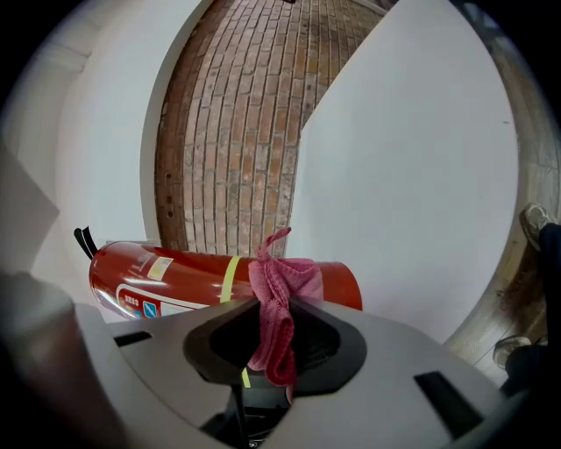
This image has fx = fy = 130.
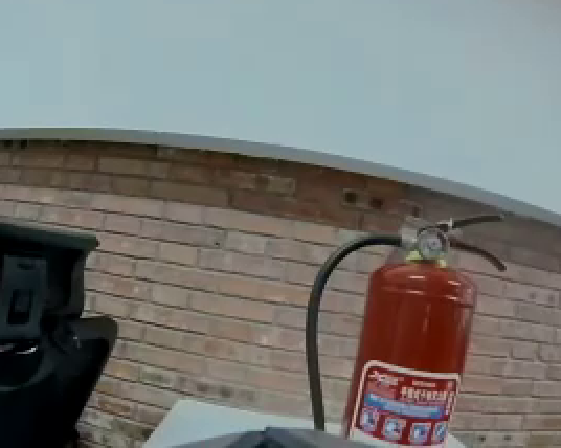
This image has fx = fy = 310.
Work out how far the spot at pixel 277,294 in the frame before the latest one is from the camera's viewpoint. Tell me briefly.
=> Depth: 9.8 cm.
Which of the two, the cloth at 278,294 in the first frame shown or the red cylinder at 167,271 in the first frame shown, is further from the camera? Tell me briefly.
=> The red cylinder is farther.
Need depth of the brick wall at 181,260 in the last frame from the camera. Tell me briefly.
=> I'd estimate 83.4 cm.
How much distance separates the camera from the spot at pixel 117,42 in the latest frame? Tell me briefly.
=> It's about 78.3 cm away.
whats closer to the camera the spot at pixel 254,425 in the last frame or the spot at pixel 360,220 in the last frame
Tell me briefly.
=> I'd say the spot at pixel 254,425 in the last frame.
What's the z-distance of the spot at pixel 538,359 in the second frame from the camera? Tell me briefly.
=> Around 80.6 cm.
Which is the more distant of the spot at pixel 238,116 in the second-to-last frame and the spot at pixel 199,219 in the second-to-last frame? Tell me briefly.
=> The farther one is the spot at pixel 199,219 in the second-to-last frame.
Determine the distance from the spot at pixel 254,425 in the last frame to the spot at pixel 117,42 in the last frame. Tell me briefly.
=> It's about 109.3 cm.
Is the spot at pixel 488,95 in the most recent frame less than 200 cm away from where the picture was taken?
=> Yes.
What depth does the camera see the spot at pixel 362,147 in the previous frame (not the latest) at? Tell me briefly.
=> Roughly 13.6 cm.
